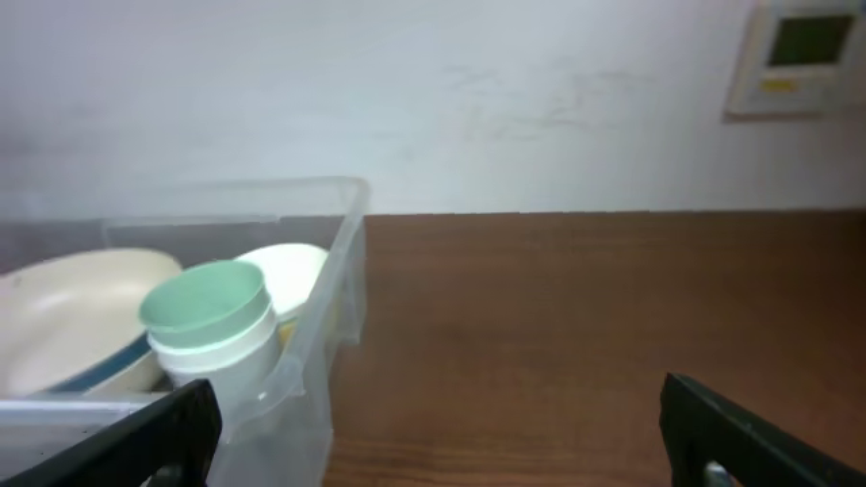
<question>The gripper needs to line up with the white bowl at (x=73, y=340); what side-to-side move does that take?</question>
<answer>left: 32.8 cm</answer>
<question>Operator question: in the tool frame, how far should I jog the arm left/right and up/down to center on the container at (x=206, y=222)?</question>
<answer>left: 23.2 cm / down: 9.8 cm</answer>
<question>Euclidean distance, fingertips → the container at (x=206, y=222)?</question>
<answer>42.7 cm</answer>
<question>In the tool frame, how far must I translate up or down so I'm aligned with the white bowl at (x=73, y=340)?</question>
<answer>down: 17.7 cm</answer>
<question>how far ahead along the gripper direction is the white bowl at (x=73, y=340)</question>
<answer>25.1 cm</answer>
